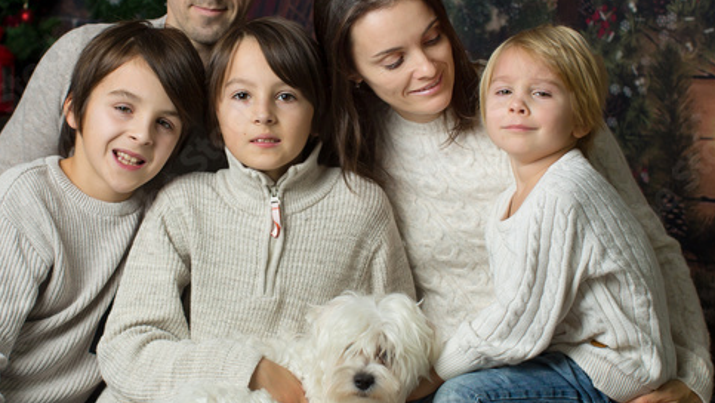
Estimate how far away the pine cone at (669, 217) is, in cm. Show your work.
Opposite edges: (659, 190), (685, 239)
Actual size ≈ 15.8 cm
Size in the image = √((685 − 659)² + (239 − 190)²) = 55 px
Focal length ≈ 1260 px
Distance = focal length × actual size ÷ size in the image = 1260 × 15.8 ÷ 55 = 362.0 cm
